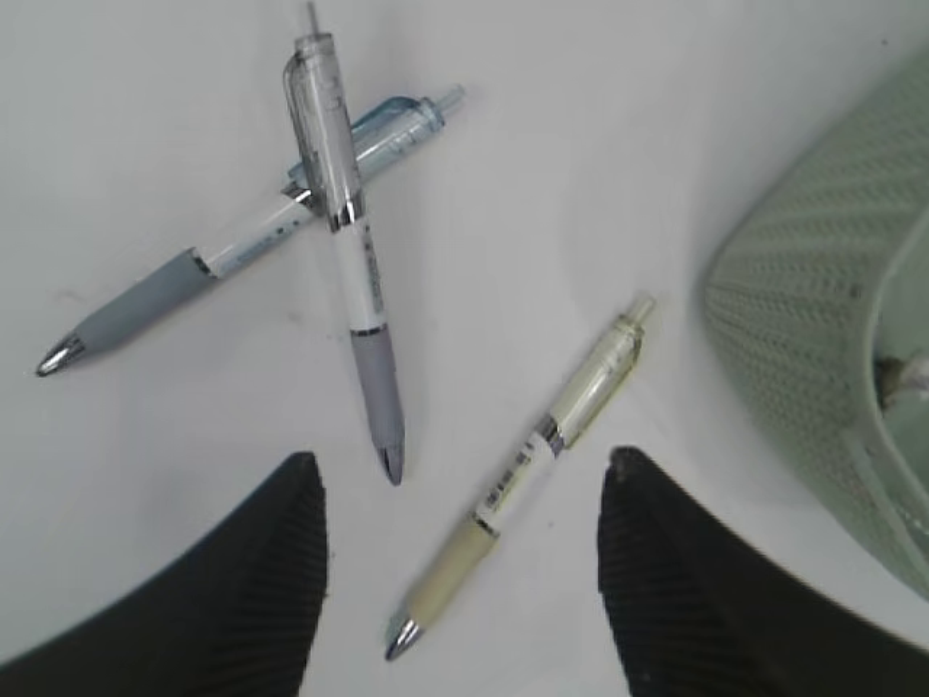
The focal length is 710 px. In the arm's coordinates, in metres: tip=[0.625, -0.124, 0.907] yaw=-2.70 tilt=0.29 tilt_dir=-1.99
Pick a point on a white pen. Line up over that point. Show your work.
White pen: pixel (346, 247)
Going straight down, the gripper lands at: (380, 325)
Gap right in the picture ≈ -0.009 m
Gap up in the picture ≈ 0.024 m
Picture right, in the arm's axes = (cos(yaw), sin(yaw)) = (cos(-2.70), sin(-2.70)) = (-0.904, -0.427)
Picture up, in the arm's axes = (-sin(yaw), cos(yaw)) = (0.427, -0.904)
Move = gap right · picture right + gap up · picture up = -0.009 · (-0.904, -0.427) + 0.024 · (0.427, -0.904) = (0.018, -0.018) m
Target = tip + move = (0.625, -0.124) + (0.018, -0.018) = (0.643, -0.142) m
Length of the move = √(0.018² + (-0.018)²) = 0.025 m
Already lined up (within 0.02 m)? 0.025 ≥ 0.02, so no
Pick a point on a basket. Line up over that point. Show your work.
Basket: pixel (828, 350)
Going straight down, the gripper lands at: (380, 325)
Gap right in the picture ≈ 0.101 m
Gap up in the picture ≈ 0.004 m
Picture right, in the arm's axes = (cos(yaw), sin(yaw)) = (cos(-2.70), sin(-2.70)) = (-0.904, -0.427)
Picture up, in the arm's axes = (-sin(yaw), cos(yaw)) = (0.427, -0.904)
Move = gap right · picture right + gap up · picture up = 0.101 · (-0.904, -0.427) + 0.004 · (0.427, -0.904) = (-0.090, -0.047) m
Target = tip + move = (0.625, -0.124) + (-0.090, -0.047) = (0.535, -0.171) m
Length of the move = √((-0.090)² + (-0.047)²) = 0.102 m
Already lined up (within 0.02 m)? 0.102 ≥ 0.02, so no
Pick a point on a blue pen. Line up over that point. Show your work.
Blue pen: pixel (240, 240)
Going straight down, the gripper lands at: (380, 325)
Gap right in the picture ≈ -0.039 m
Gap up in the picture ≈ 0.026 m
Picture right, in the arm's axes = (cos(yaw), sin(yaw)) = (cos(-2.70), sin(-2.70)) = (-0.904, -0.427)
Picture up, in the arm's axes = (-sin(yaw), cos(yaw)) = (0.427, -0.904)
Move = gap right · picture right + gap up · picture up = -0.039 · (-0.904, -0.427) + 0.026 · (0.427, -0.904) = (0.046, -0.007) m
Target = tip + move = (0.625, -0.124) + (0.046, -0.007) = (0.671, -0.131) m
Length of the move = √(0.046² + (-0.007)²) = 0.047 m
Already lined up (within 0.02 m)? 0.047 ≥ 0.02, so no
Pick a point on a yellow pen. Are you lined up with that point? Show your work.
Yellow pen: pixel (530, 465)
Going straight down, the gripper lands at: (380, 325)
Gap right in the picture ≈ 0.049 m
Gap up in the picture ≈ -0.052 m
Picture right, in the arm's axes = (cos(yaw), sin(yaw)) = (cos(-2.70), sin(-2.70)) = (-0.904, -0.427)
Picture up, in the arm's axes = (-sin(yaw), cos(yaw)) = (0.427, -0.904)
Move = gap right · picture right + gap up · picture up = 0.049 · (-0.904, -0.427) + (-0.052) · (0.427, -0.904) = (-0.067, 0.026) m
Target = tip + move = (0.625, -0.124) + (-0.067, 0.026) = (0.558, -0.098) m
Length of the move = √((-0.067)² + 0.026²) = 0.072 m
Lined up (within 0.02 m)? 0.072 ≥ 0.02, so no
